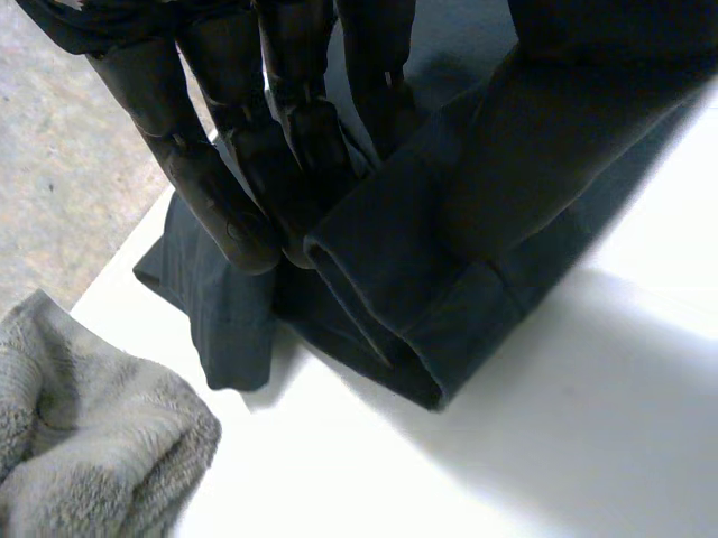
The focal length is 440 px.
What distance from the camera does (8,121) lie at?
1.597 feet

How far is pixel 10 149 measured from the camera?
493 millimetres

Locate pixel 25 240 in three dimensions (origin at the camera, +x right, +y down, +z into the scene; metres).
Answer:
(-0.401, -0.039, 0.522)

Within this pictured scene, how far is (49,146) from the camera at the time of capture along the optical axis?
0.514 meters

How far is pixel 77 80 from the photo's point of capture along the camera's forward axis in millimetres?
514

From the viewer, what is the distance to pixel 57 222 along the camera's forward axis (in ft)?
1.760

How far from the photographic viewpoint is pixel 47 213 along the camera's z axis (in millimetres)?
528

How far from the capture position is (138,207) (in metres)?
0.585

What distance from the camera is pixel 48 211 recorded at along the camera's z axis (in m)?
0.528

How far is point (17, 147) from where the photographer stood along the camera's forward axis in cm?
49.7
